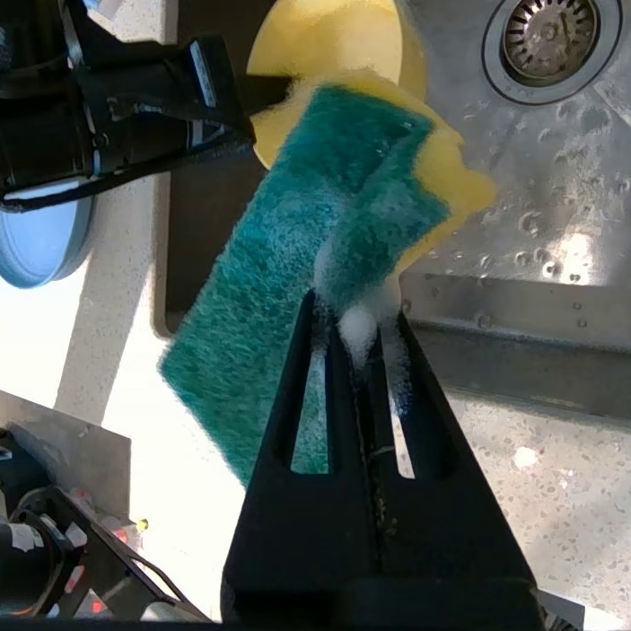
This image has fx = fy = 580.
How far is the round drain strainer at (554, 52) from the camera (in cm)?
46.4
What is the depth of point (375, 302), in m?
0.110
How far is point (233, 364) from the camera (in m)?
0.139
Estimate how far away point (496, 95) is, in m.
0.505
